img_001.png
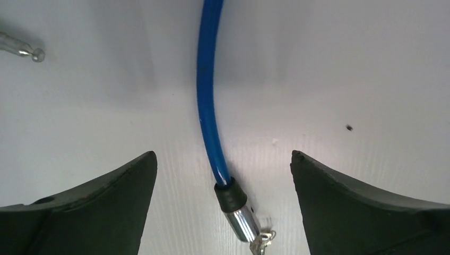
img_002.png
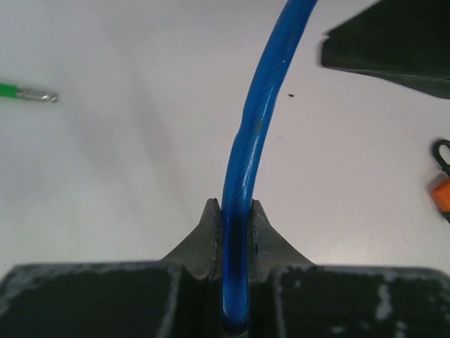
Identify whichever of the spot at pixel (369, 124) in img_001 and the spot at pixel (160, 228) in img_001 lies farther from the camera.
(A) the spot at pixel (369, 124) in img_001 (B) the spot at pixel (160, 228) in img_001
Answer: B
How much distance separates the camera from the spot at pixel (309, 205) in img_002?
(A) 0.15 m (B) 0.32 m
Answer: B
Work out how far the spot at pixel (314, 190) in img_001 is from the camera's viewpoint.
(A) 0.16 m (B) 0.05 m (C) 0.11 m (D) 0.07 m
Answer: C
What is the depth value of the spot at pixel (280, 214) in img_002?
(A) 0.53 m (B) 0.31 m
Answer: B
